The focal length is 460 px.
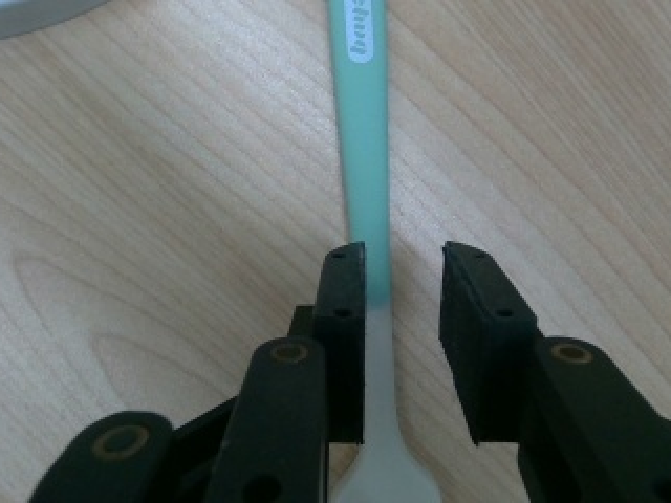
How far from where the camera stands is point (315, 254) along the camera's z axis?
12.7 centimetres

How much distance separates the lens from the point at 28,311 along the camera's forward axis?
0.125m

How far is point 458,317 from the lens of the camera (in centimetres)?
8.5

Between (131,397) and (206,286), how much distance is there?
3.6 cm

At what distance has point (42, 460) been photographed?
12.7 cm

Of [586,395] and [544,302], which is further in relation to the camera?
[544,302]

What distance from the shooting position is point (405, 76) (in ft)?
0.411

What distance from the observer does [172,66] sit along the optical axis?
0.124 m

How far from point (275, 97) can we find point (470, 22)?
5.9 cm

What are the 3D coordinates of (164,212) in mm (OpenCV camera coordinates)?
(-45, -10, 125)

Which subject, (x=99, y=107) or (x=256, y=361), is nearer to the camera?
(x=256, y=361)

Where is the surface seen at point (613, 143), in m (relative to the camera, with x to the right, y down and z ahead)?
(0.081, -0.032, 0.128)

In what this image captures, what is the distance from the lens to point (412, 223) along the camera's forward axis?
0.416ft

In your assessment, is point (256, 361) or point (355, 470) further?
point (355, 470)

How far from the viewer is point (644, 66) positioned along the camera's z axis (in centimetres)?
12.7

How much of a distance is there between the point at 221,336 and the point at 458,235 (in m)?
0.071

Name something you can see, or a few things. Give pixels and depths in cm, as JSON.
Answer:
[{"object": "teal handle", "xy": [363, 137], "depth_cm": 12.2}]

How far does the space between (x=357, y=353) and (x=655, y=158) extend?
115mm
